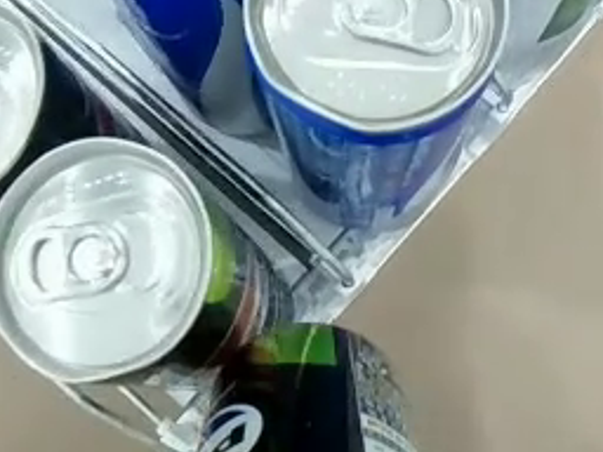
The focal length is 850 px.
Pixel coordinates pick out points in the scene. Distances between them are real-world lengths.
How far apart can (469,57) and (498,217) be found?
0.144 metres

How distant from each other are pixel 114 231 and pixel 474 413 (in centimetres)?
16.5

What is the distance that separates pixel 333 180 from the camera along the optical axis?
221 mm

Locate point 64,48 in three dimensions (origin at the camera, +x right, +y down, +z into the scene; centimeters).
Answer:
(-9.0, -6.9, 31.1)

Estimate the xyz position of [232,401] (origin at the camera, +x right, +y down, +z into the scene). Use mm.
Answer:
(-14, 35, 169)

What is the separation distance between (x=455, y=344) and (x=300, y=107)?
0.155 m

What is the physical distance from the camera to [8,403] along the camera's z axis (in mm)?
299

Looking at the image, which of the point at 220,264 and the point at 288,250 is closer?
the point at 220,264

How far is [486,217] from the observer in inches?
11.75

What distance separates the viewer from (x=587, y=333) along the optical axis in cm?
29.1

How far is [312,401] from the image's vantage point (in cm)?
15.2

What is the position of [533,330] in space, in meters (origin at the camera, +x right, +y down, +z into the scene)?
(0.082, 0.036, 0.292)

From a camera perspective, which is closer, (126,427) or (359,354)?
(359,354)

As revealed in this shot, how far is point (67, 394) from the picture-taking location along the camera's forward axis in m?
0.296

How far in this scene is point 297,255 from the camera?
0.968ft

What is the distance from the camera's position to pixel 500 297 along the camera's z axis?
294 millimetres

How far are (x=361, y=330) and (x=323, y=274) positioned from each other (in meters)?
0.024

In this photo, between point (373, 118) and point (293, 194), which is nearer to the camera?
point (373, 118)

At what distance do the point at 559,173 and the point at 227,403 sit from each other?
0.178m

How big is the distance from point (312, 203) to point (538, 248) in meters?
0.083

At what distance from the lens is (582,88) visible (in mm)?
303
